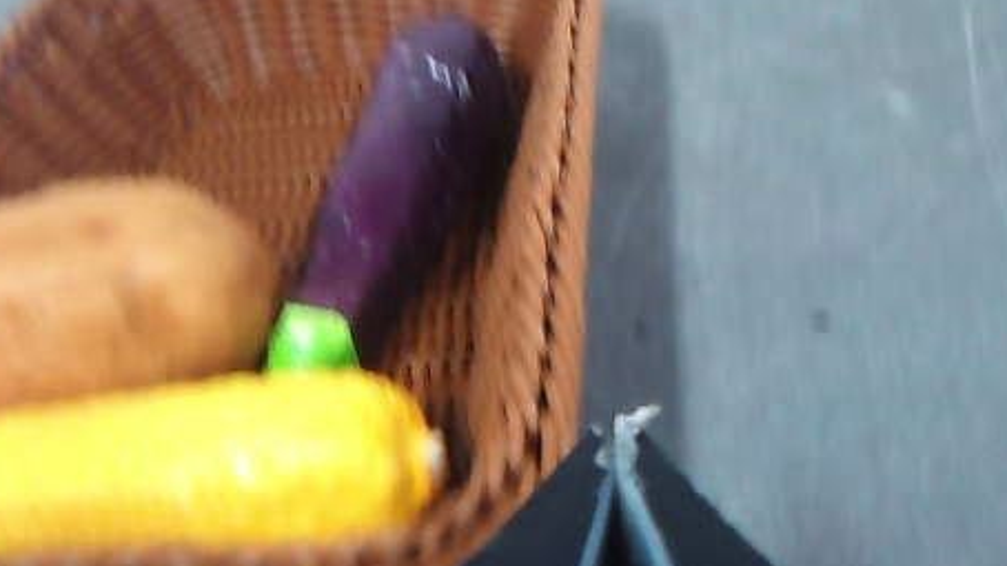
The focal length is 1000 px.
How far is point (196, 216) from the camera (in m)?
0.237
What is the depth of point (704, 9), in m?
0.434
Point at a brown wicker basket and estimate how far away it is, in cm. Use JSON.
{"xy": [202, 56], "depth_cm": 38.5}
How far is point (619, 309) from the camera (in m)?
0.298
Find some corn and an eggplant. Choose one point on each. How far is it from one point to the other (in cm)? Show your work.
Corn: pixel (327, 456), depth ≈ 20.0 cm
Eggplant: pixel (424, 156), depth ≈ 28.6 cm
Gap across the image ≈ 6.9 cm
Depth gap = 28.6 - 20.0 = 8.6 cm
Distance = sqrt(gap across the image^2 + depth gap^2) = sqrt(6.9^2 + 8.6^2) = 11.0 cm
